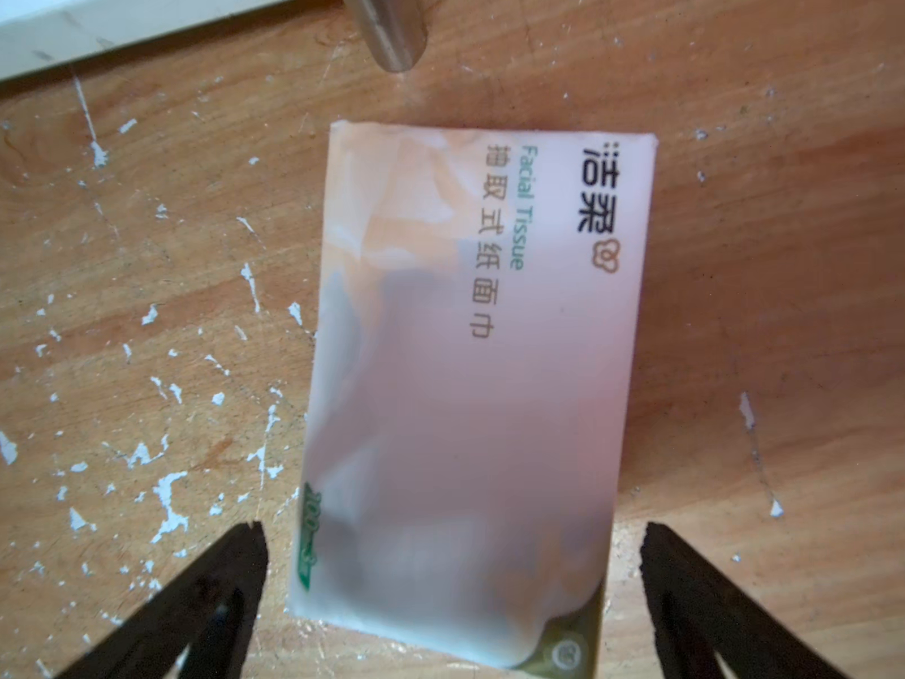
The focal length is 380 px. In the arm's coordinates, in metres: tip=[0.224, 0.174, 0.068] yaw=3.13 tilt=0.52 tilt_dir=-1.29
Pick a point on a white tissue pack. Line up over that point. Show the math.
White tissue pack: pixel (473, 352)
Spot straight below the gripper: (461, 545)
Error right in the image: about 0.003 m
Error up in the image: about 0.046 m
Image right, in the arm's axes = (cos(yaw), sin(yaw)) = (cos(3.13), sin(3.13)) = (-1.000, 0.012)
Image up, in the arm's axes = (-sin(yaw), cos(yaw)) = (-0.012, -1.000)
Move = error right * image right + error up * image up = 0.003 * (-1.000, 0.012) + 0.046 * (-0.012, -1.000) = (-0.004, -0.046) m
New position = tip + move = (0.224, 0.174) + (-0.004, -0.046) = (0.220, 0.128) m
Distance to move = sqrt((-0.004)^2 + (-0.046)^2) = 0.046 m
Already lined up (within 0.02 m)? 0.046 >= 0.02, so no
